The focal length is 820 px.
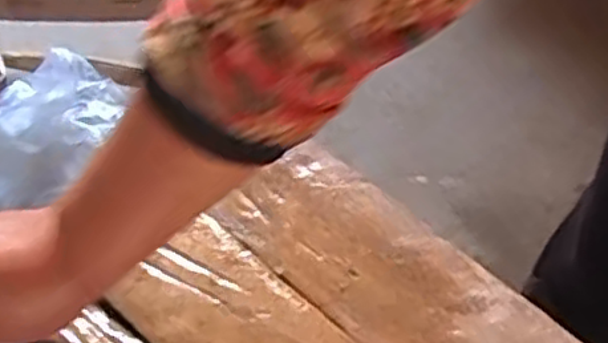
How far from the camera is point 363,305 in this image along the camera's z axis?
0.52 m

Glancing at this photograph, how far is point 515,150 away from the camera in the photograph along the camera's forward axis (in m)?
1.45

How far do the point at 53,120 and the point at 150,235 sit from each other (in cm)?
93.1

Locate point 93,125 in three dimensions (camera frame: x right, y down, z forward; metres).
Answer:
(-0.343, -0.076, 1.317)

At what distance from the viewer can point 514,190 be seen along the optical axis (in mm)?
1444

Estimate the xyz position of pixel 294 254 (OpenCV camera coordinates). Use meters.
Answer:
(-0.007, 0.055, 0.542)

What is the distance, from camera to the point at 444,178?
1.41 m

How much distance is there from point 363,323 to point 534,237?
98.8cm

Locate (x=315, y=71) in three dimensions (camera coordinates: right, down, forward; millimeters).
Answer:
(4, -42, 358)

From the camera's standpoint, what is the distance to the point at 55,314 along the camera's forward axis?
43.3 cm

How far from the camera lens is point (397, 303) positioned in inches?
20.68

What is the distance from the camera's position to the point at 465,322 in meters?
0.52

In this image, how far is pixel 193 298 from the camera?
507 millimetres

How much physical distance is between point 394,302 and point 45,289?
0.727 ft

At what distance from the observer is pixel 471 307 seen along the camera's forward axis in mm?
525

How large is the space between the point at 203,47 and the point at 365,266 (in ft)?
0.75
